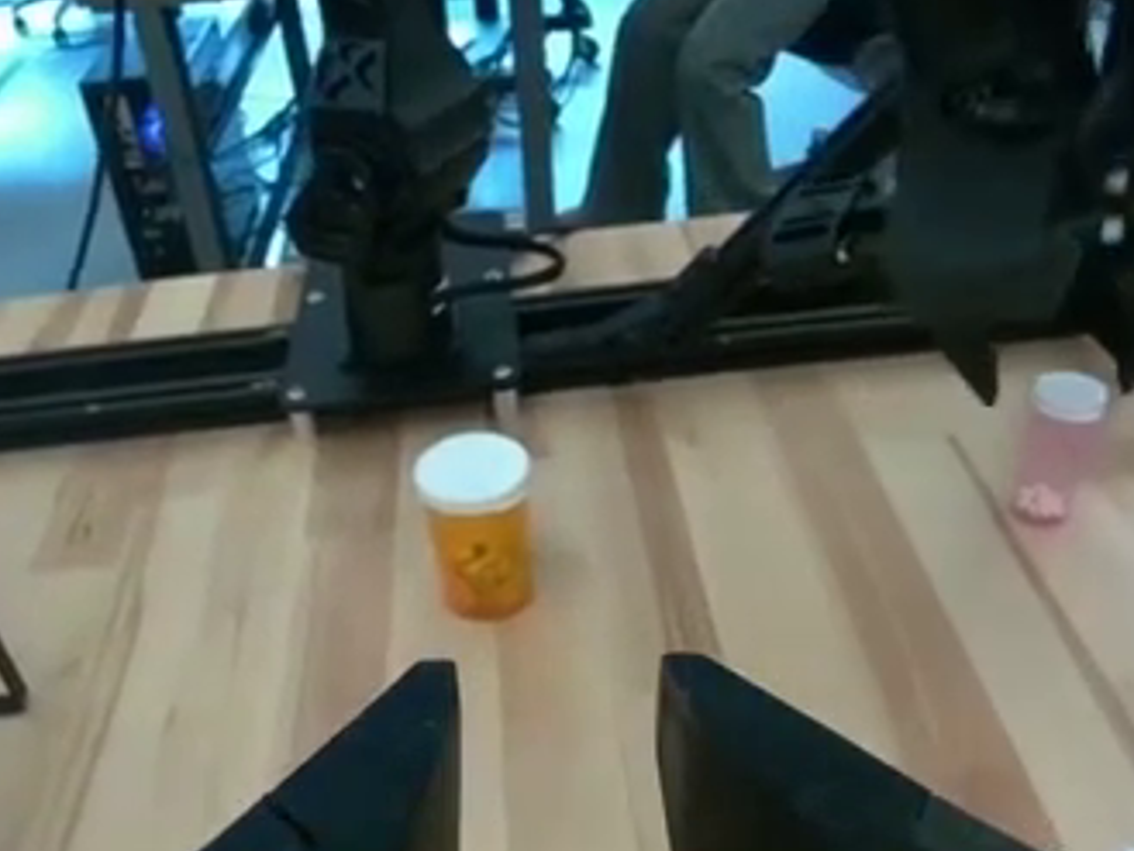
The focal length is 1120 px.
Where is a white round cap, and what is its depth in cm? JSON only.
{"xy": [477, 466], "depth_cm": 44.2}
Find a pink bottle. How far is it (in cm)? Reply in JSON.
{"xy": [1066, 428], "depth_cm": 44.6}
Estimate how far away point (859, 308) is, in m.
0.59
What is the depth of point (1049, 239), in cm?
32.0
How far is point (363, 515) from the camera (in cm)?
52.9
